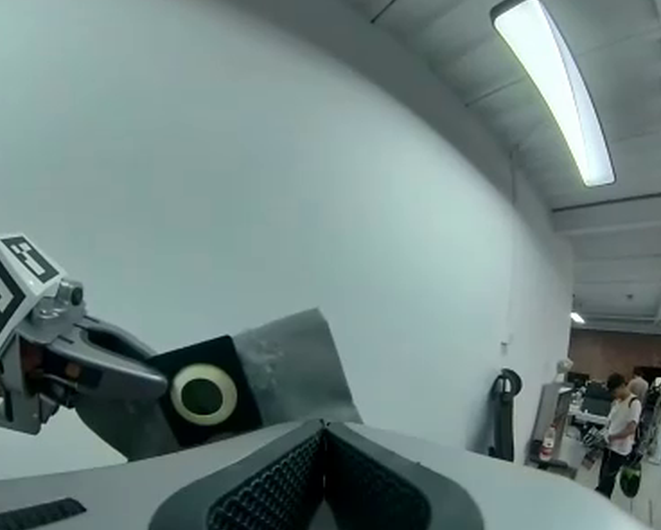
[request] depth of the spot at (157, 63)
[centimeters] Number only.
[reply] 57.4
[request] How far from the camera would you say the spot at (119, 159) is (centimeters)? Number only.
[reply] 52.8
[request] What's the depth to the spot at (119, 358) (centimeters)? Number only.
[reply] 17.2
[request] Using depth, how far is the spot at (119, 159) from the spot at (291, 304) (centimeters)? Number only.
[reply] 57.4
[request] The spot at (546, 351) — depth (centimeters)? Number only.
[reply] 194.9
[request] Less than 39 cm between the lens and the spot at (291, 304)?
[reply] no
